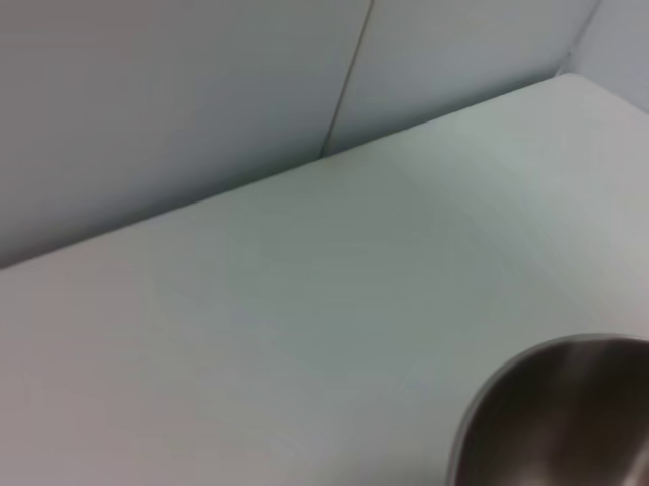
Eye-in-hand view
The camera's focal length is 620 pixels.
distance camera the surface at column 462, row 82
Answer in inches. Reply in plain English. The distance from the camera to the surface at column 462, row 82 comes out to 23.5 inches.
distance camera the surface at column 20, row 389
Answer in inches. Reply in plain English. The distance from the camera to the surface at column 20, row 389 comes out to 11.3 inches.
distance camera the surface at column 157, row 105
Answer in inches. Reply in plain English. The distance from the camera to the surface at column 157, row 105 comes out to 13.6 inches.
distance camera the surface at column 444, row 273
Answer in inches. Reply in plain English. The distance from the camera to the surface at column 444, row 273 comes out to 16.3 inches.
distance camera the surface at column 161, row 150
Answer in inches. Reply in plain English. The distance from the camera to the surface at column 161, row 150 comes out to 14.6 inches.
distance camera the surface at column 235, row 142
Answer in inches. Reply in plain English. The distance from the camera to the surface at column 235, row 142 comes out to 16.3 inches.
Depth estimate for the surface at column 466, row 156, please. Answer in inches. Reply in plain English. The estimated depth of the surface at column 466, row 156 from the camera is 21.1 inches.
